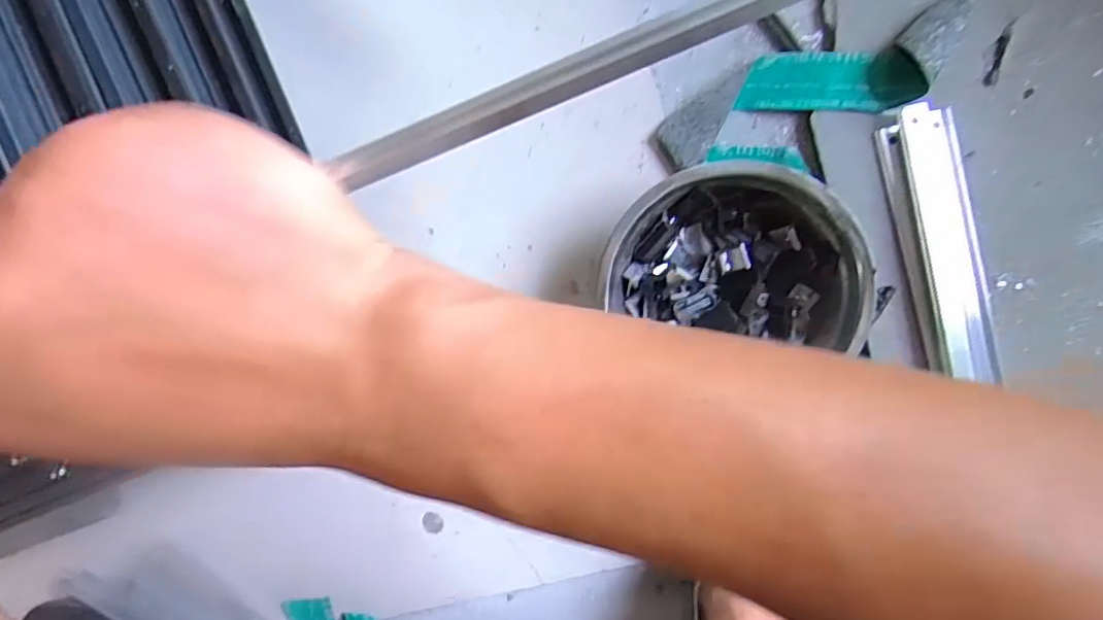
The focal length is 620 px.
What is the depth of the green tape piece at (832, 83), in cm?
45.3
